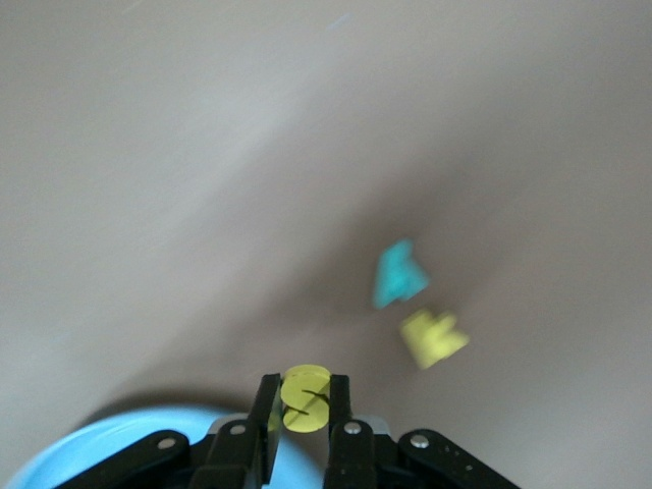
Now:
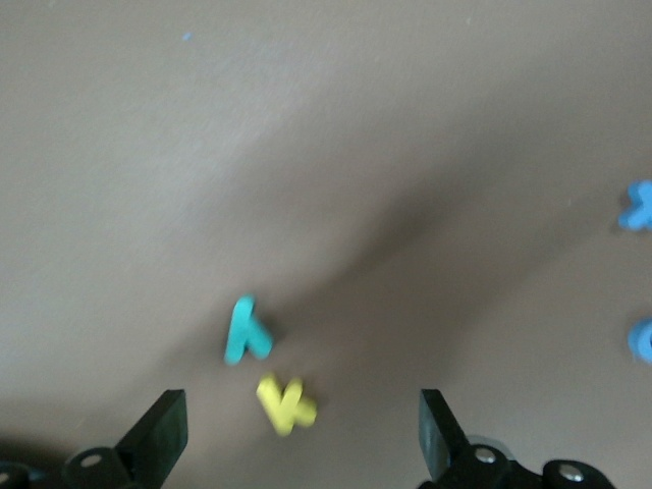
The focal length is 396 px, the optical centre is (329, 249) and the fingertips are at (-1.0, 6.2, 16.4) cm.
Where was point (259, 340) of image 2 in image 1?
[412, 281]
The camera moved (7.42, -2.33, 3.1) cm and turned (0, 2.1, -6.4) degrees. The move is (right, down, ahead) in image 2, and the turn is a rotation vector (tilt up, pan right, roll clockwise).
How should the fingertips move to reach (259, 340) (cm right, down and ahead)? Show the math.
Same point in image 1: (412, 281)
Lens distortion: small
With the camera's turn undone = (412, 281) rotated by (0, -2.1, 6.4) degrees = (393, 289)
Shift in x = 393 − 259 = 134 px
Pixels from centre = 393 − 329 = 64 px
Depth = (focal length × move right − pixels from centre × move ahead) ÷ shift = (396 × 7.42 − 64 × 3.1) ÷ 134 = (2938.32 − 198.4) ÷ 134 = 2739.92 ÷ 134 = 20.4 cm
Right of the camera = (x − centre x) × depth ÷ focal length = (259 − 329) × 20.4 ÷ 396 = -3.6 cm
Down from the camera = (y − centre y) × depth ÷ focal length = (340 − 249) × 20.4 ÷ 396 = 4.7 cm
Offset = (right, down, depth) − fingertips = (-3.6, 4.7, 20.4) − (-1.0, 6.2, 16.4) = (-2.6, -1.5, 4.0) cm
Would the fingertips close on that exact spot? no
